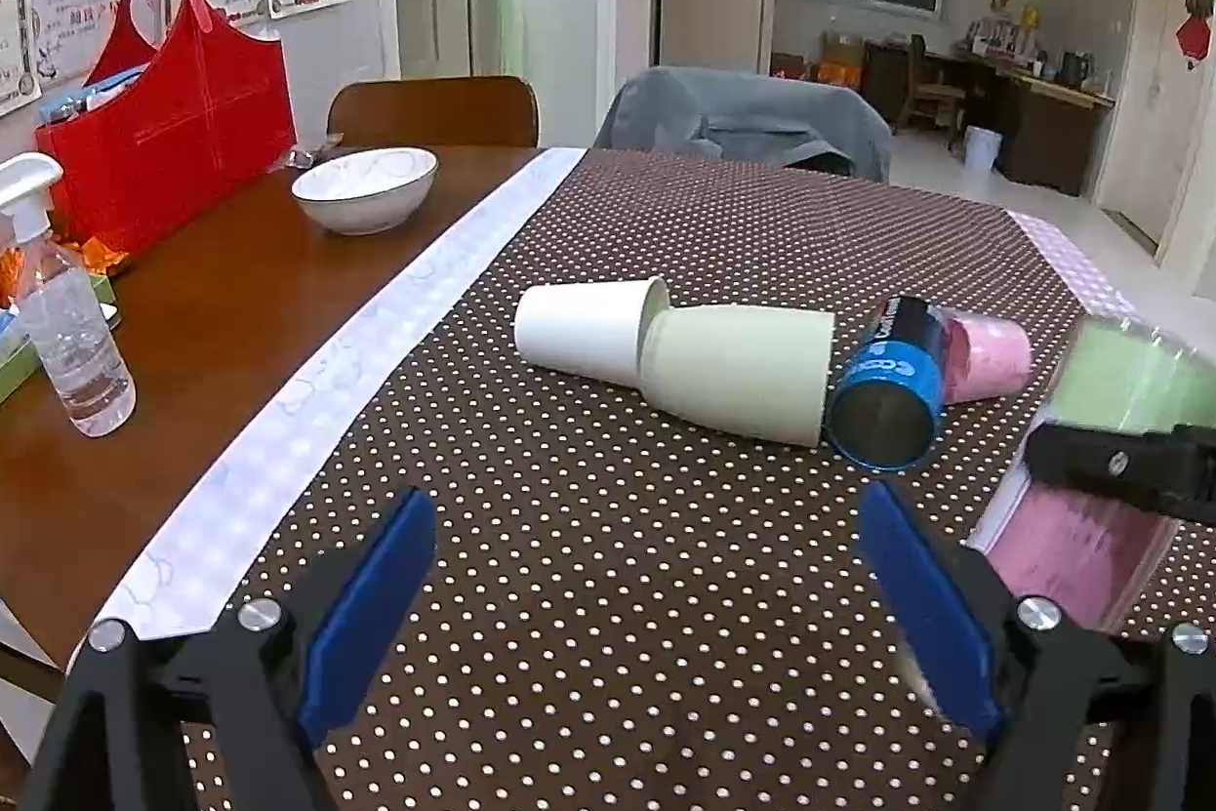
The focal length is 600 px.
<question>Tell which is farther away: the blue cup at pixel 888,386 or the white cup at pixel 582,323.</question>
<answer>white cup</answer>
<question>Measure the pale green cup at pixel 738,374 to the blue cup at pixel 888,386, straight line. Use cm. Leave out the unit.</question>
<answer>8.2</answer>
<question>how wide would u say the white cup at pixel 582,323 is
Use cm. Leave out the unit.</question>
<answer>5.9</answer>
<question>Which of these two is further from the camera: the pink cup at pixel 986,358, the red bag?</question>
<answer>red bag</answer>
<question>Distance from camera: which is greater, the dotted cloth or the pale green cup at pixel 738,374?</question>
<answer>pale green cup</answer>
